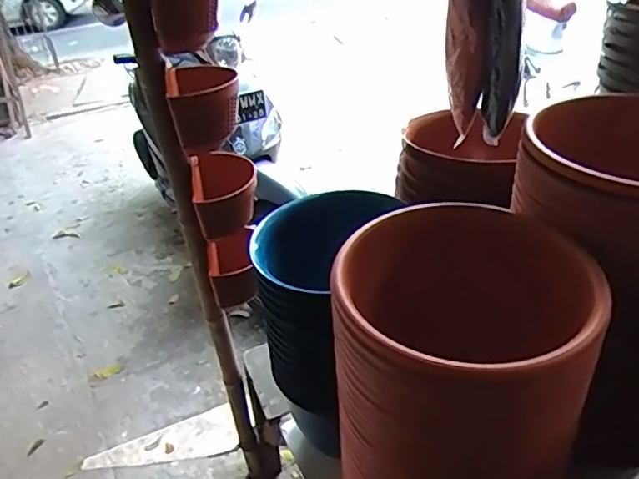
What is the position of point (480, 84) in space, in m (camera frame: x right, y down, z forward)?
(0.224, -0.215, 0.765)

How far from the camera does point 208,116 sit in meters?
0.886

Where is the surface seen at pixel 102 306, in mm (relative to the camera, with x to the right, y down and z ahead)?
(-875, 271, 2214)

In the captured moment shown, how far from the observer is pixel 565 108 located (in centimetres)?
76.8

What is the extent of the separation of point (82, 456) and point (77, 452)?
0.026 meters

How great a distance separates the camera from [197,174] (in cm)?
103.4

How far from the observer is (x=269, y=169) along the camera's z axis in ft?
9.402

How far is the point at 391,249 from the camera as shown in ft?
2.293

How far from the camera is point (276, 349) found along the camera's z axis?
97.4 centimetres

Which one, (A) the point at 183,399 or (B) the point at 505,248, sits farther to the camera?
(A) the point at 183,399

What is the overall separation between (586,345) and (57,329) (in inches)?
78.57

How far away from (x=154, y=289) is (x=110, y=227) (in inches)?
17.23

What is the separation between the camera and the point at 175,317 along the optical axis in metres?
2.088

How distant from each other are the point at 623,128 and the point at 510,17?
0.734ft

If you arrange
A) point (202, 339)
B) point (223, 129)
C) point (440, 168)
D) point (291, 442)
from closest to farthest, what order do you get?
point (223, 129)
point (440, 168)
point (291, 442)
point (202, 339)

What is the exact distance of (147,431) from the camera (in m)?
1.709

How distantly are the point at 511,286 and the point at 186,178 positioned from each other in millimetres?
626

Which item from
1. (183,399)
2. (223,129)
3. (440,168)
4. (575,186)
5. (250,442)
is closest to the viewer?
(575,186)

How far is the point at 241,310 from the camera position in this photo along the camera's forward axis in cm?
213.5

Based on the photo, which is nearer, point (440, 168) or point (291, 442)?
point (440, 168)

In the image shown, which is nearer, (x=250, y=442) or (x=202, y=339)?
(x=250, y=442)

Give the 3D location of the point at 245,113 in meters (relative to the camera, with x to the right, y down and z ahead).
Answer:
(-0.243, -0.414, 1.812)

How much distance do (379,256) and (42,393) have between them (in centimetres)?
158.8
